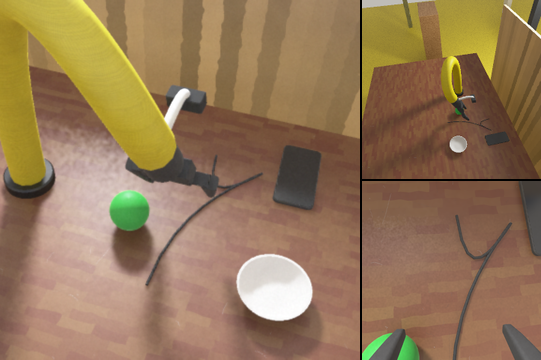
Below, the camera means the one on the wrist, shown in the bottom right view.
Checking: how far is the surface at x=468, y=184 from my camera right now?
Answer:
approx. 24 centimeters
Is the ball at x=405, y=355 in excess of 30 centimeters from the lens?
Answer:
nope
What's the straight distance from the surface at x=404, y=323 over to the surface at x=410, y=224?
Answer:
approx. 16 centimeters
how far away is the surface at x=412, y=357 from the camera in this shot
Answer:
approx. 15 centimeters
Given 10 centimeters, is the surface at x=404, y=323 nearer the camera than that?
Answer:
nope
If I'm looking through this camera, how far away is the surface at x=435, y=306?
Answer:
approx. 21 centimeters
Has the surface at x=432, y=225 got more than 50 centimeters of space between it and the camera?
Answer:
nope
Say the depth of the surface at x=478, y=183.
Answer:
approx. 24 centimeters
